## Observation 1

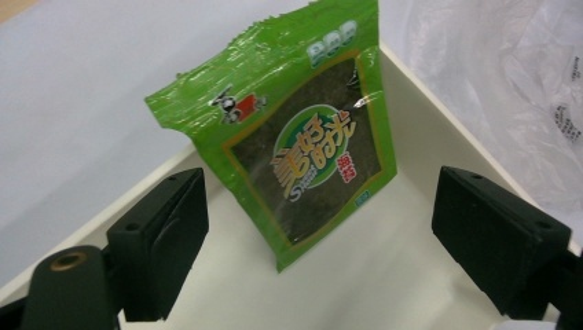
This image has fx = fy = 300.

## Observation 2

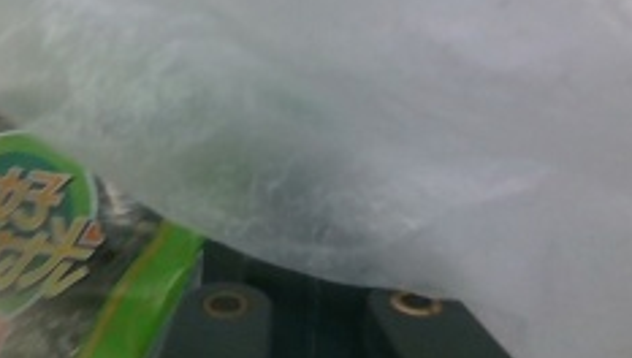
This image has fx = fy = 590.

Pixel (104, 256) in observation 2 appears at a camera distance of thirteen centimetres.
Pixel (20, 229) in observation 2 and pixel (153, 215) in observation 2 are four centimetres apart.
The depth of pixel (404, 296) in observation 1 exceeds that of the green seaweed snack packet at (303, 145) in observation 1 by six centimetres.
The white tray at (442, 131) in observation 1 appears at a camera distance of seventeen centimetres.
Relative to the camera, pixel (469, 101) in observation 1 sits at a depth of twenty-six centimetres.
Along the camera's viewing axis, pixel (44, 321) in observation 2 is twelve centimetres out.
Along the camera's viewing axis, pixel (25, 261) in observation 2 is thirteen centimetres out.
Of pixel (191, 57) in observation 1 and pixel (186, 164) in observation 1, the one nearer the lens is pixel (186, 164) in observation 1.
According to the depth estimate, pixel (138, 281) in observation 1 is seven centimetres from the camera.
